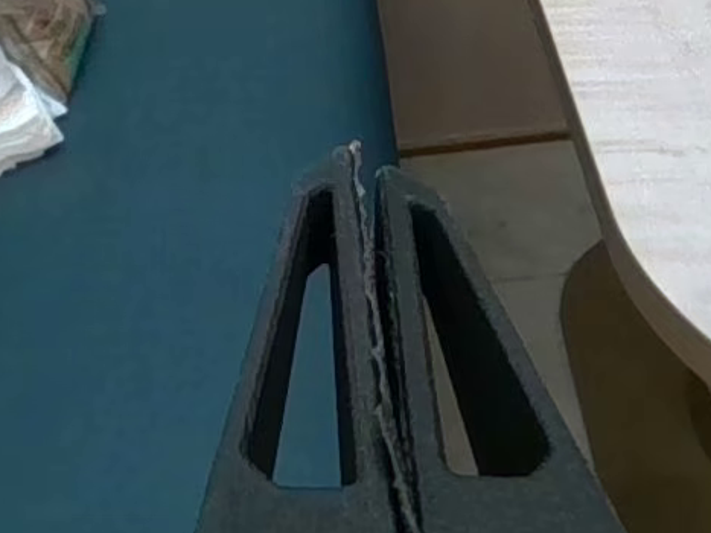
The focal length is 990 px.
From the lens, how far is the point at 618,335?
1.29 m

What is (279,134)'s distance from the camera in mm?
1060

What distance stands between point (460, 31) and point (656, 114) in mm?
1276

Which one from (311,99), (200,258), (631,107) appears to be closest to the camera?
(631,107)

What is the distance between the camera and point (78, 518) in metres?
0.72

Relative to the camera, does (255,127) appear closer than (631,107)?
No

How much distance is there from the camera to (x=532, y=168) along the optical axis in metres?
1.75

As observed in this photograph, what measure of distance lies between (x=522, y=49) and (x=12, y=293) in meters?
1.07

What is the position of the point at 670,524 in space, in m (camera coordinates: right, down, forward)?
(0.330, 0.272, 1.089)

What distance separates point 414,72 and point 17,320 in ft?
3.38

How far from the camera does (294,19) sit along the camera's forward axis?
1247 millimetres

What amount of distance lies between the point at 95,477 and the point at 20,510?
2.36 inches

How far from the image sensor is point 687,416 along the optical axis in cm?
118.5

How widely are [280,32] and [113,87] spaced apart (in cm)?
22.0

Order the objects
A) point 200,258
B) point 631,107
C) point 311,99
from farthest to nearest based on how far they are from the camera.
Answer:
point 311,99 > point 200,258 > point 631,107

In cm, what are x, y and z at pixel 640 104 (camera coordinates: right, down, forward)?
(13.0, -7.5, 46.5)

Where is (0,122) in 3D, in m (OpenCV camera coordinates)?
(-0.385, -0.156, 1.037)

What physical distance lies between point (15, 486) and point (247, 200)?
0.36 meters

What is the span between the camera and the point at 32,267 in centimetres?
93.6

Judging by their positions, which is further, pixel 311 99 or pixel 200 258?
pixel 311 99

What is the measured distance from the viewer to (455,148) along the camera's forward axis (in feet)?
6.04

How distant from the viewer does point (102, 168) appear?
1045 millimetres
